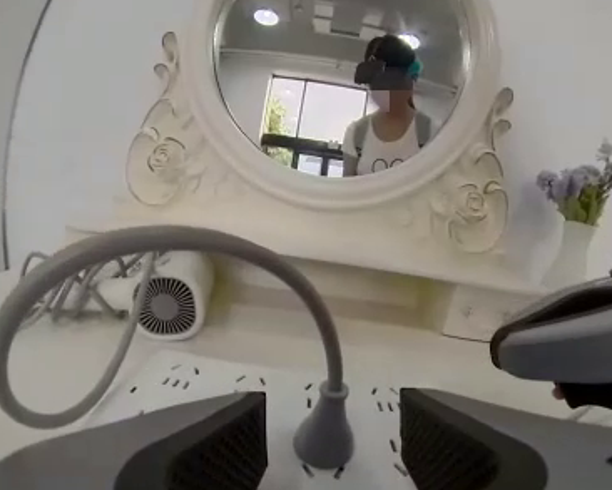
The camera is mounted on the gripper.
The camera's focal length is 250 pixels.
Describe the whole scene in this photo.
A gripper with dark, ridged jaws reaches over a pale vanity table, where a thick grey cord loops toward a white hair dryer and small dark bits are scattered. Behind the table is an ornate white framed mirror, which reflects a person wearing a headset and a bright window. Purple flowers stand in a white vase on the right.
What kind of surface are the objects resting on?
They are resting on a pale vanity or dressing table top.
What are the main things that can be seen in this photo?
Mirror, hair dryer, grey cord, flowers in a vase, gripper jaws, small dark bits
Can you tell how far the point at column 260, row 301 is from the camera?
34.4cm
